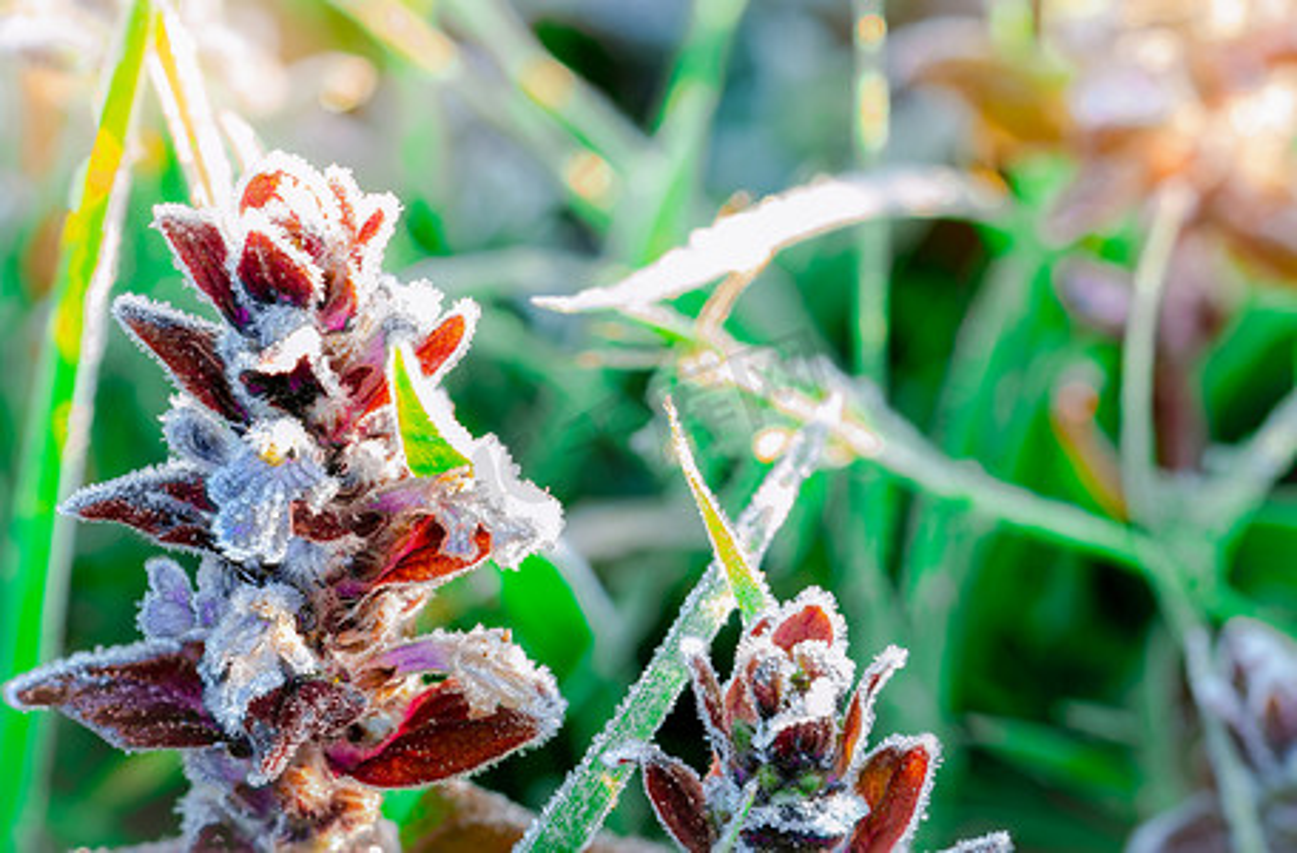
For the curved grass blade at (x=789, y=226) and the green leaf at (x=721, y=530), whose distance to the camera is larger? The curved grass blade.
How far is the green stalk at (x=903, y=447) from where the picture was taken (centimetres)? ~19.9 centimetres.
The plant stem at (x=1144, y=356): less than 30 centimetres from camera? Yes.
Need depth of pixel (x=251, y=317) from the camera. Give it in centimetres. ~13.3 centimetres.
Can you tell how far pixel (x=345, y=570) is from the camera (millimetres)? ~137 millimetres.
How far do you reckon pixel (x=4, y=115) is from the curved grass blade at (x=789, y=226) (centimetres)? ~11.2 centimetres.
